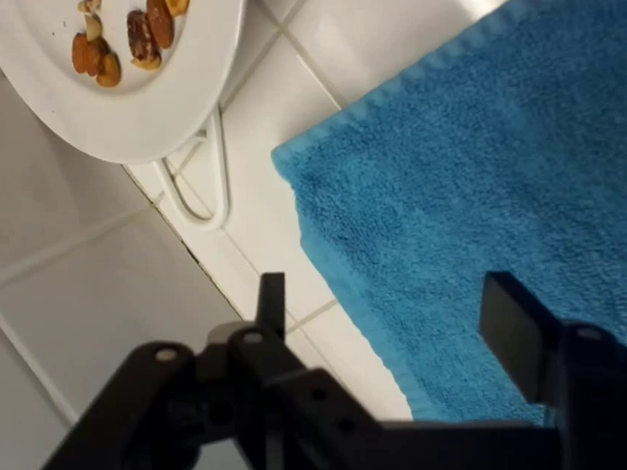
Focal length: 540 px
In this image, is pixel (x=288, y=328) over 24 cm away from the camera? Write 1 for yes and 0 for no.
1
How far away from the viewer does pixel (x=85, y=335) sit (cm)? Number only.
26.7
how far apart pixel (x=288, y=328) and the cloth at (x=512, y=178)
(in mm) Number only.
161
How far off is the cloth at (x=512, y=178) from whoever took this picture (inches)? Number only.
7.7
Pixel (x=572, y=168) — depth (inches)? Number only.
7.3
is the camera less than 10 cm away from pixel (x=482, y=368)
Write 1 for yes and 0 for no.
0
